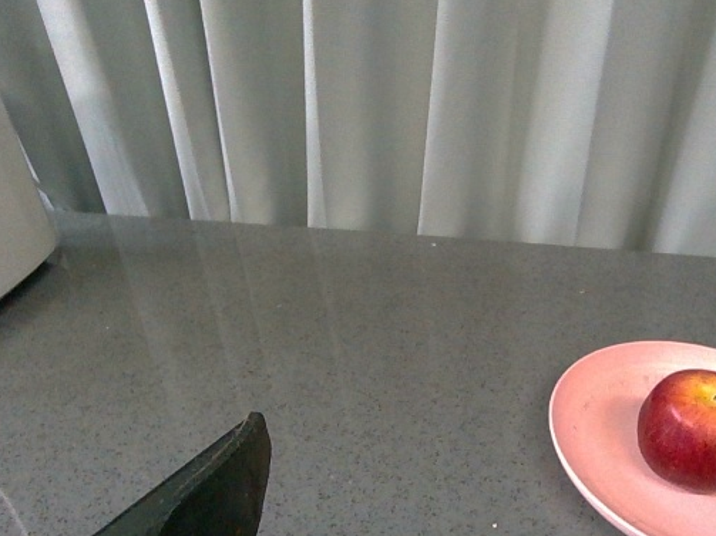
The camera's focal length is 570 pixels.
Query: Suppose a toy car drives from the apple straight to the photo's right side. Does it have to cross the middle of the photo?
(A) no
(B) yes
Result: (A)
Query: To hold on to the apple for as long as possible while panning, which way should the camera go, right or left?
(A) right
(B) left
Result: (A)
